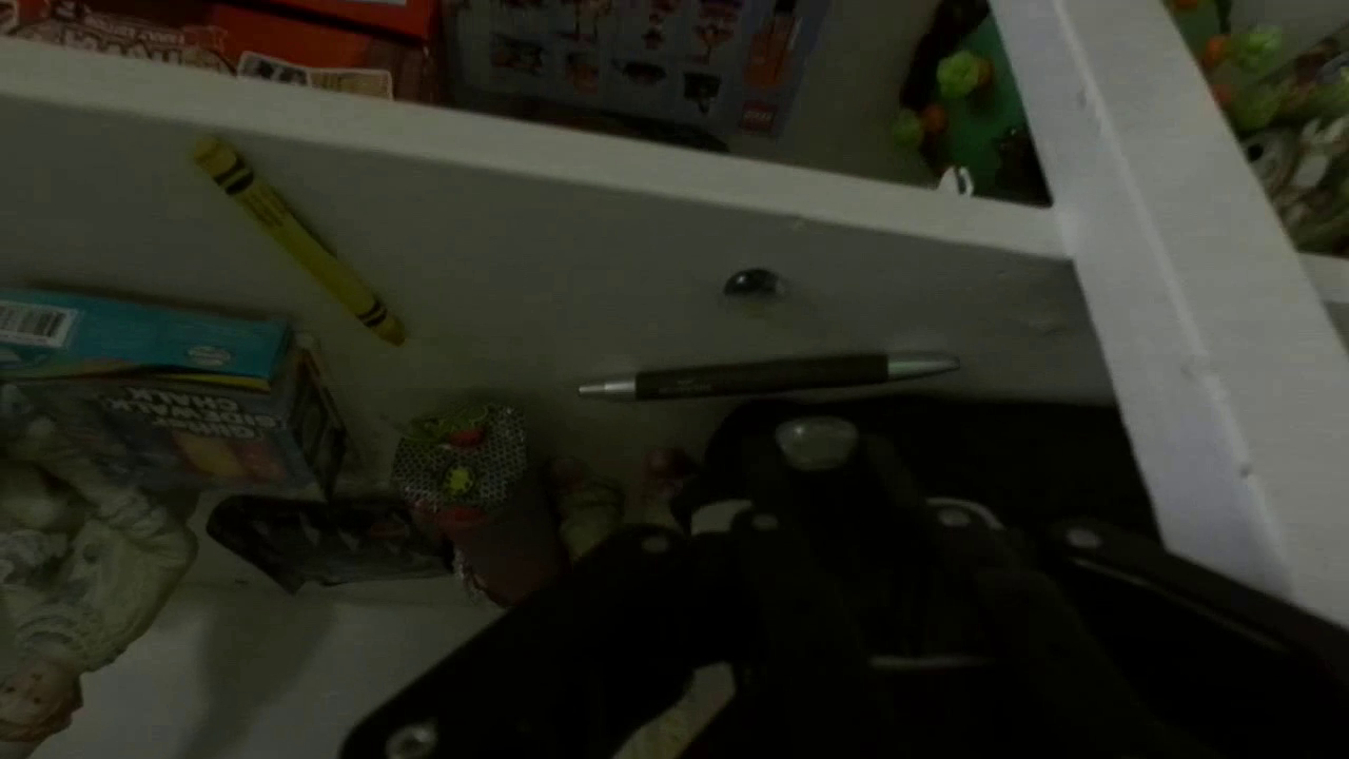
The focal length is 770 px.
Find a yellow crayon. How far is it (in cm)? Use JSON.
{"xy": [299, 245], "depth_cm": 22.4}
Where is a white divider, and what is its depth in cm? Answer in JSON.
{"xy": [1180, 295], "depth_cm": 18.9}
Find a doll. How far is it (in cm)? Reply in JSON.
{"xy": [90, 559], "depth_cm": 32.9}
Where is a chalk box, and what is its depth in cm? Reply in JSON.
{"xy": [179, 423], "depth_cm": 26.4}
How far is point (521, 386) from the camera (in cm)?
29.7
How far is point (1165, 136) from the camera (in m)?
0.22
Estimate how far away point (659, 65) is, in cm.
42.8
